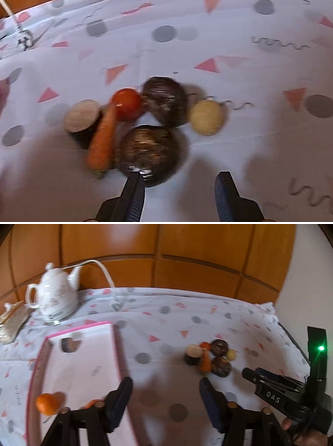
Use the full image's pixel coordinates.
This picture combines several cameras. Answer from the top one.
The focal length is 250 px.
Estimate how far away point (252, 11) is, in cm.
30.5
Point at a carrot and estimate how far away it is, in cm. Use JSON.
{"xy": [103, 142], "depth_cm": 18.0}
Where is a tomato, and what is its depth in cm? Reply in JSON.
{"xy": [127, 104], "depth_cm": 20.6}
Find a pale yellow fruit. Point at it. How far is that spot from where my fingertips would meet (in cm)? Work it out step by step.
Where the fingertips would meet: pixel (181, 180), depth: about 12.9 cm
Pale yellow fruit: pixel (205, 116), depth: about 18.7 cm
Ahead = object depth - fingertip depth = 18.7 - 12.9 = 5.8 cm
Right of the fingertips: about 1.9 cm
Down from the fingertips: about -3.3 cm
Distance = sqrt(ahead^2 + right^2 + down^2) = sqrt(5.8^2 + 1.9^2 + (-3.3)^2) = 6.9 cm
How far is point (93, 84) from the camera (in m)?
0.261
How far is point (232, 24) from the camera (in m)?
0.299
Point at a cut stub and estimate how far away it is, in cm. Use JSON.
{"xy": [82, 121], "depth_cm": 19.2}
